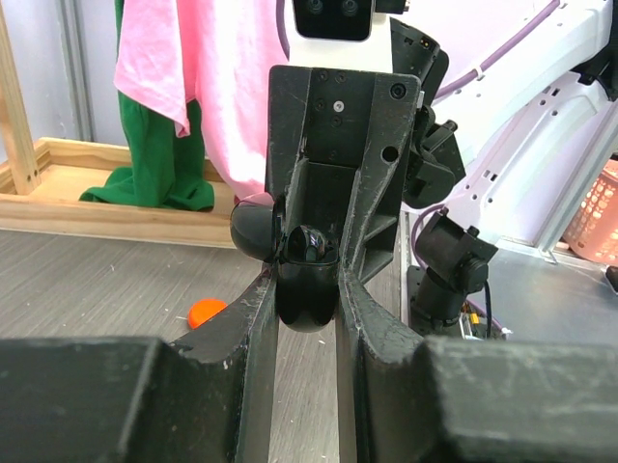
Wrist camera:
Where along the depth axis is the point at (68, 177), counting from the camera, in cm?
67.6 centimetres
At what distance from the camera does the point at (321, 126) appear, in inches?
8.2 inches
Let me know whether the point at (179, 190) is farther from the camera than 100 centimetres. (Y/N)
N
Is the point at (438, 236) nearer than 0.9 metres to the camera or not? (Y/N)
Y
